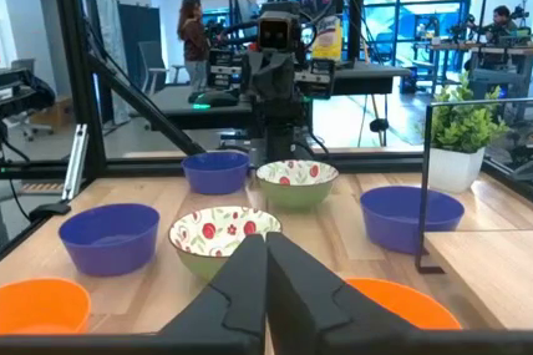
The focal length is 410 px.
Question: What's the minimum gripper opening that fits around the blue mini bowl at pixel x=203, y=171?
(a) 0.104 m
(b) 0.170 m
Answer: a

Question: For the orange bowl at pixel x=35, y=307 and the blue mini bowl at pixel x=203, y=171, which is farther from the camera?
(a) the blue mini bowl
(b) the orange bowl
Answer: a

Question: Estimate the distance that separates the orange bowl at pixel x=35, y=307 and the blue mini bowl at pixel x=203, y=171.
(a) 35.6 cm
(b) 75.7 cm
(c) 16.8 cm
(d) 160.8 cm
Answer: a

